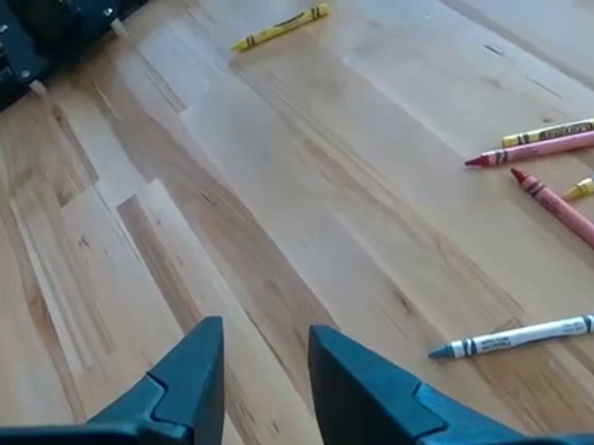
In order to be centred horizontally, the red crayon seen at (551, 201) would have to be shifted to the left.
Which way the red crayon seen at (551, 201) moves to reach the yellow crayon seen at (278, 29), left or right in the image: left.
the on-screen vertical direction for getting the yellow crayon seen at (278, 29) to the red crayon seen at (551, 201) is down
